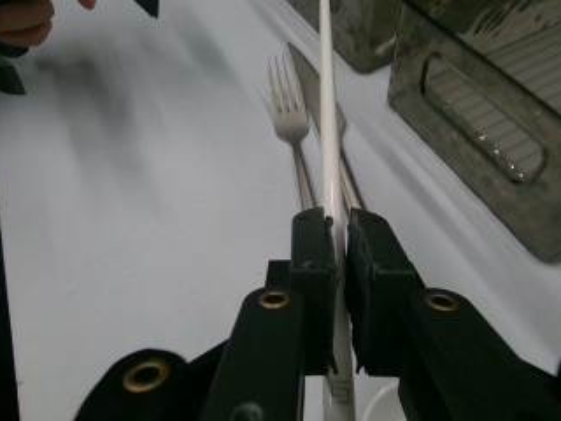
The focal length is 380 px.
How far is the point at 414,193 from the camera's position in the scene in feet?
0.735

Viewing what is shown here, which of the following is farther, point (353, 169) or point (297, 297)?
point (353, 169)

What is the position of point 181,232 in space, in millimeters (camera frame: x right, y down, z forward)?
(-59, 13, 230)

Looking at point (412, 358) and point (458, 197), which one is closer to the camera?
point (412, 358)

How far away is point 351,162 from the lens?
9.54 inches

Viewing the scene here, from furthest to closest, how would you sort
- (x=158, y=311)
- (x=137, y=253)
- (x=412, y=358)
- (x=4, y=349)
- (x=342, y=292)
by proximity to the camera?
(x=4, y=349) > (x=137, y=253) > (x=158, y=311) > (x=342, y=292) > (x=412, y=358)

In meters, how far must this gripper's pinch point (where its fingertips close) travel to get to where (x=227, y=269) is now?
0.114

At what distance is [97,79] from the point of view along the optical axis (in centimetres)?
31.6

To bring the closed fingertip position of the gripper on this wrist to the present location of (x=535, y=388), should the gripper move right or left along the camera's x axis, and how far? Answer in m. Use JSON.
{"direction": "right", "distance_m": 0.018}

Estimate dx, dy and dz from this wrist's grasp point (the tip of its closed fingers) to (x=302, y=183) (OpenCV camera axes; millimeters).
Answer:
(0, -23, 123)

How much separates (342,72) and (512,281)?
18.7 centimetres

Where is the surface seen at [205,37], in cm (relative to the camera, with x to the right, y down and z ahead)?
(-6.4, -14.9, 33.1)

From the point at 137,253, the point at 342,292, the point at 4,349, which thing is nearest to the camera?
the point at 342,292

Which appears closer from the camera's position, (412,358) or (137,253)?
(412,358)

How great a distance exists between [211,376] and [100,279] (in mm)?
180

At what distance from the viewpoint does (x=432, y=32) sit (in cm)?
19.1

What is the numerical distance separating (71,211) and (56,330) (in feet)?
0.253

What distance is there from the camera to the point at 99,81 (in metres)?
0.315

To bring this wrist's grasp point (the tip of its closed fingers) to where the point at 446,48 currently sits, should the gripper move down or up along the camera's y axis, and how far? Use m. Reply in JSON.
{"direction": "up", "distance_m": 0.088}

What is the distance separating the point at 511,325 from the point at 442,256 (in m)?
0.045

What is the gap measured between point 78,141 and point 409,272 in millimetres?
278

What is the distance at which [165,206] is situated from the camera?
242 millimetres

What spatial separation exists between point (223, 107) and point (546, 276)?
0.752ft

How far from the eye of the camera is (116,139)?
278 mm

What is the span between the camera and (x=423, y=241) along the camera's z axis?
0.207 metres

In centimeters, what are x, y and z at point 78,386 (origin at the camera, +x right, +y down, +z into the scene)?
(-9.9, 8.6, 19.0)

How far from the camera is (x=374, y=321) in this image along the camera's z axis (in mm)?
71
